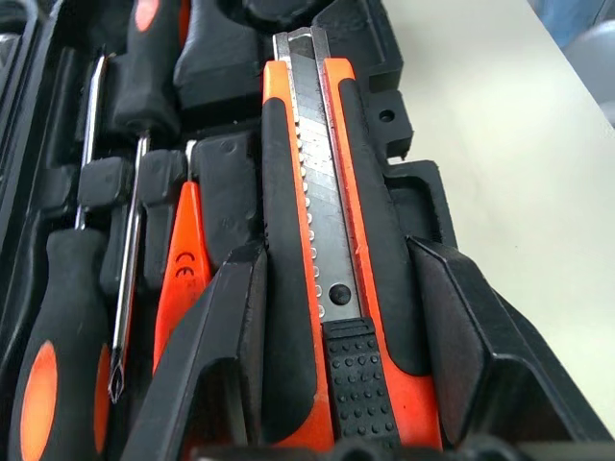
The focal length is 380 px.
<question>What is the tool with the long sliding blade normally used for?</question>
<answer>Cutting things like cardboard</answer>
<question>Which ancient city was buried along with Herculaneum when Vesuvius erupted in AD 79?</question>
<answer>Pompeii</answer>
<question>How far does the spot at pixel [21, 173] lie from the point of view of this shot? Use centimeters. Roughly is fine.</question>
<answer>13 centimetres</answer>
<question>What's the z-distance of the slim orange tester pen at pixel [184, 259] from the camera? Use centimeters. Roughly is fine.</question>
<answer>11 centimetres</answer>
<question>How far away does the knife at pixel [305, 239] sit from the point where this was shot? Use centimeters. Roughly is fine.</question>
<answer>9 centimetres</answer>
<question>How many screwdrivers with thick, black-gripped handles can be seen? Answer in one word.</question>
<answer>Two</answer>
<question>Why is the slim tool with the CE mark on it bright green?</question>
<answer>It's orange, not green.</answer>
